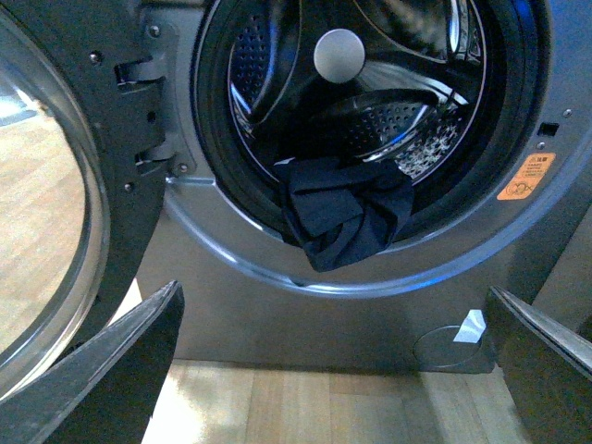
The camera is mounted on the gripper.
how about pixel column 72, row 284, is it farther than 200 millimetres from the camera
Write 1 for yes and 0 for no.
1
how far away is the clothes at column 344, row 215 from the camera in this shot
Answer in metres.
0.474 metres or so.
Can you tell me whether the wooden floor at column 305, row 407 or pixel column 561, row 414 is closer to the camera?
Pixel column 561, row 414 is in front.
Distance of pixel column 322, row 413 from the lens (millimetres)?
Estimated at 611 millimetres.
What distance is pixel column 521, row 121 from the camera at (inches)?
I'd say 15.7 inches.
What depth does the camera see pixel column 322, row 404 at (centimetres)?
About 62.4 centimetres from the camera.
